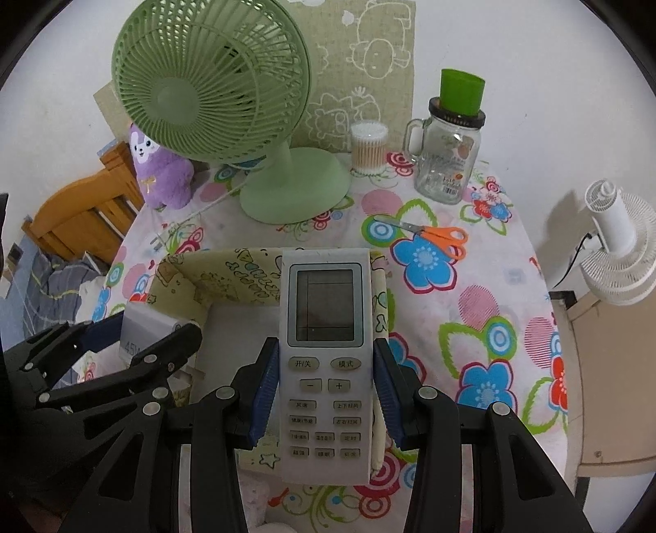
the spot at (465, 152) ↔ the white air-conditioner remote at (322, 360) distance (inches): 11.4
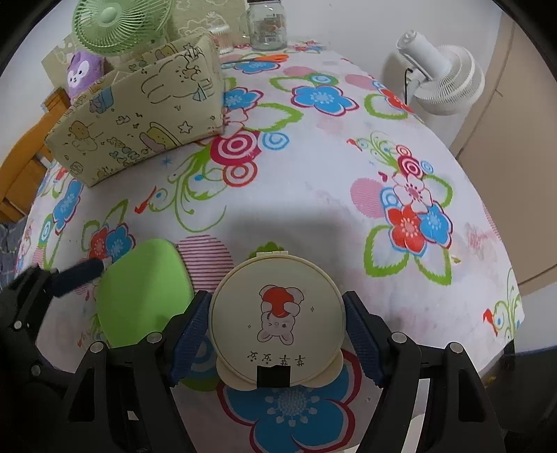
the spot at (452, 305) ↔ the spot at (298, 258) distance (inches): 4.8
